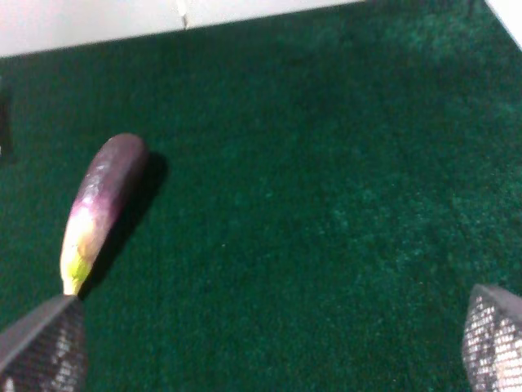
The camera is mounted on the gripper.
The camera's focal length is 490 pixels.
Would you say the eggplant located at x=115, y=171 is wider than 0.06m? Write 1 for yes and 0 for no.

0

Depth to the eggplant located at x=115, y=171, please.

17.8in

